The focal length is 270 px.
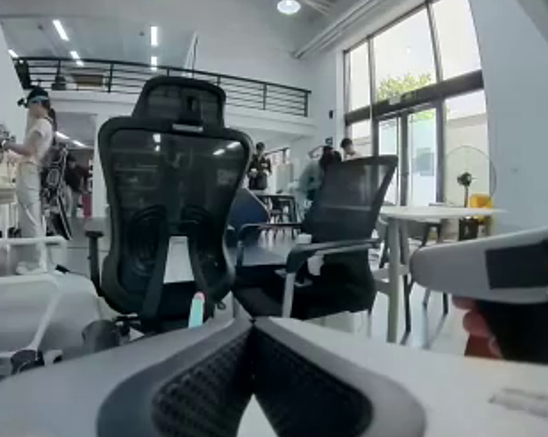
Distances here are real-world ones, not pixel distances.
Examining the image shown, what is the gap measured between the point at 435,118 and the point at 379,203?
4002 millimetres

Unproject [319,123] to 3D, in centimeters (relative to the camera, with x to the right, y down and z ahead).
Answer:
(106.3, -214.0, 584.0)

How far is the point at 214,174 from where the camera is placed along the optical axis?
882 mm

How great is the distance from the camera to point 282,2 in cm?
430.6

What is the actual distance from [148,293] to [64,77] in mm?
6073

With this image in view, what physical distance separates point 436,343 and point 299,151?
5.373 metres

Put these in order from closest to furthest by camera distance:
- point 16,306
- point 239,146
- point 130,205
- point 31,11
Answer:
point 16,306, point 130,205, point 239,146, point 31,11

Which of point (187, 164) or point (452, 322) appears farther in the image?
point (452, 322)

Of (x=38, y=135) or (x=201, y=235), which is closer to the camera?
(x=201, y=235)

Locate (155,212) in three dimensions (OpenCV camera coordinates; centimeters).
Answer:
(-38.7, -1.4, 83.0)

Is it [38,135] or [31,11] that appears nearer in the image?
[38,135]

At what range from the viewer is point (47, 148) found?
1.637 metres

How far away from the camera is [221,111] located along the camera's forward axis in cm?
85.9

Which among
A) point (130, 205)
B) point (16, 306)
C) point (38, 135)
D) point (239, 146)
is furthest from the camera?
point (38, 135)

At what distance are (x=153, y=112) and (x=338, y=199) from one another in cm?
82.2

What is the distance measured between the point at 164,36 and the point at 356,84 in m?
4.241

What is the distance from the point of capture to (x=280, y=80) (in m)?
5.721

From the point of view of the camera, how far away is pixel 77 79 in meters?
4.282

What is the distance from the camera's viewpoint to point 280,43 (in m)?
5.391

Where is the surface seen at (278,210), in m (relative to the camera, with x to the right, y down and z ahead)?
(0.075, -0.127, 4.375)

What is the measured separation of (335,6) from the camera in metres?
4.444

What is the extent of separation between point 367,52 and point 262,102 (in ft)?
8.173

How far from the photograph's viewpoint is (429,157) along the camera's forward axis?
4052 millimetres
